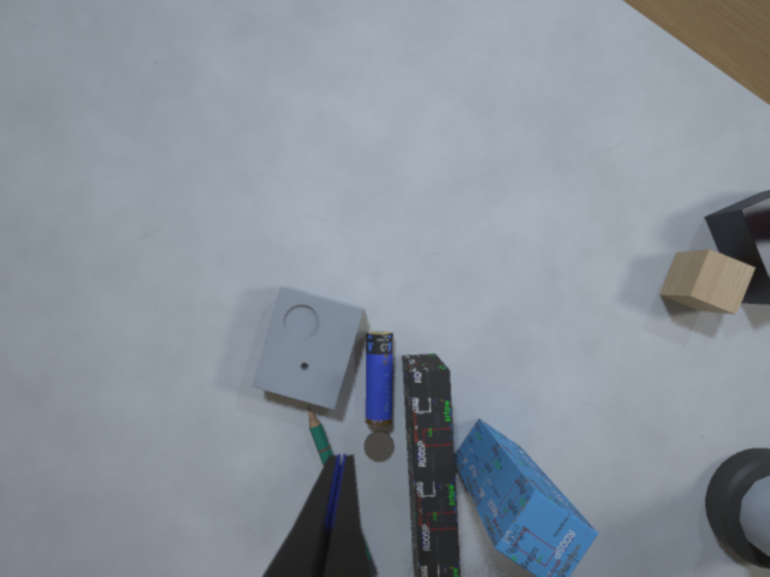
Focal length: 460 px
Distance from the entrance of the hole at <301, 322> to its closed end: 0.3 cm
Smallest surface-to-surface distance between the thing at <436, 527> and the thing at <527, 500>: 0.9 cm
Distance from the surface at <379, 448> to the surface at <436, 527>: 8.2 cm
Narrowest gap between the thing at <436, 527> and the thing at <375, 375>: 0.7 cm
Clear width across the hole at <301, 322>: 2.7 cm
